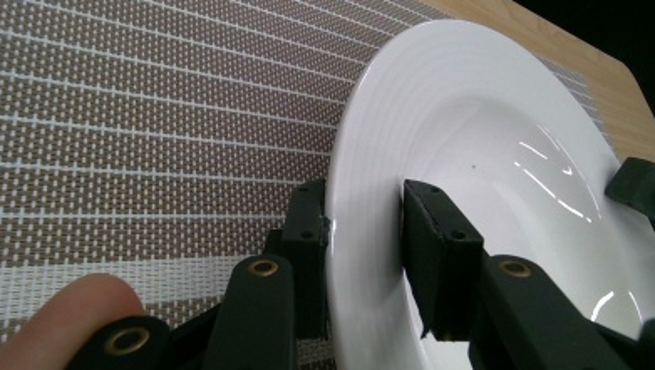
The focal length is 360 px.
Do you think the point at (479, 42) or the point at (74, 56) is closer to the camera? the point at (74, 56)
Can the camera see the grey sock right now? nope
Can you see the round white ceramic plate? yep
